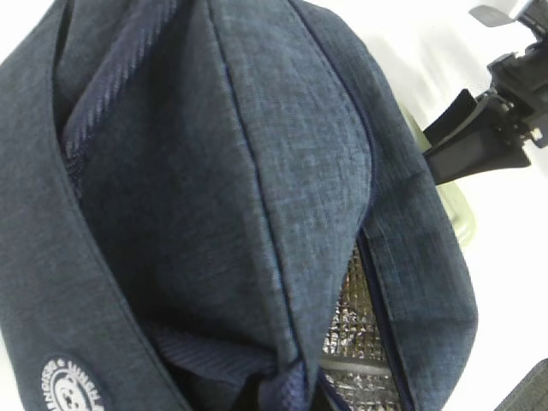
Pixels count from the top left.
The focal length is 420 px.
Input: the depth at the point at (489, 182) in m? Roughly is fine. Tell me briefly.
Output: About 0.41 m from the camera.
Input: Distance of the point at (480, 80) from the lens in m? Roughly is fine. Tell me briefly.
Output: 0.43 m.
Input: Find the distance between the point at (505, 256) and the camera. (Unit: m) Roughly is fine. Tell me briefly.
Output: Roughly 0.40 m.
